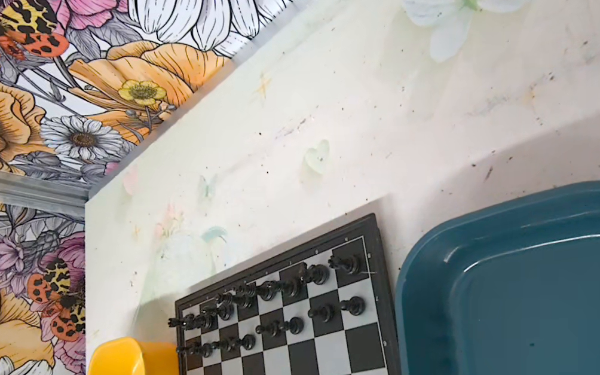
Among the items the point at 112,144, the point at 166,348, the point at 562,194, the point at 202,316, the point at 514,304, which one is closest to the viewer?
the point at 562,194

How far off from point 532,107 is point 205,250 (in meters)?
0.410

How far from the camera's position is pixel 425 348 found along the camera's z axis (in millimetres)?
262

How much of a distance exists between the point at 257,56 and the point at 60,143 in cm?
42.0

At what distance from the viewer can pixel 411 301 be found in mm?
266

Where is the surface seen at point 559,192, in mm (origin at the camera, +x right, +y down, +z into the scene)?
(143, 3, 211)

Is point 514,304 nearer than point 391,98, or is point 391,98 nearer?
point 514,304

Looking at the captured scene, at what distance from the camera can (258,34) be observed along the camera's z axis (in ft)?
1.916

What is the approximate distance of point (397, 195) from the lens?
35.9 centimetres

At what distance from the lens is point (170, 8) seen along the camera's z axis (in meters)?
0.540

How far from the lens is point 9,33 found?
54.9 cm

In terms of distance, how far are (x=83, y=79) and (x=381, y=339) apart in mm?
546

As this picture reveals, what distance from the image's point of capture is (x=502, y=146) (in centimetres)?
30.4

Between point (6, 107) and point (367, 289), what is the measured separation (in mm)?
613

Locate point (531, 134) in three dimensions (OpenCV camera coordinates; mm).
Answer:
(172, -35, 292)

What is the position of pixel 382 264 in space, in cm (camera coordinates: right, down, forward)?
(7.0, 6.2, 32.9)

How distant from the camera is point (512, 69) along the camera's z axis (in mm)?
315

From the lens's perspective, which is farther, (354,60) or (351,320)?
(354,60)

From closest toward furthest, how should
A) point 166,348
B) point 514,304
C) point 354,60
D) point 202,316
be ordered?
point 514,304, point 354,60, point 202,316, point 166,348

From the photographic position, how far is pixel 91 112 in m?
0.691

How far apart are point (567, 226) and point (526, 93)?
4.12 inches

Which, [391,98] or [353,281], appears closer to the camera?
[353,281]

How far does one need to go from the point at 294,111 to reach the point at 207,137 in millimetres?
171
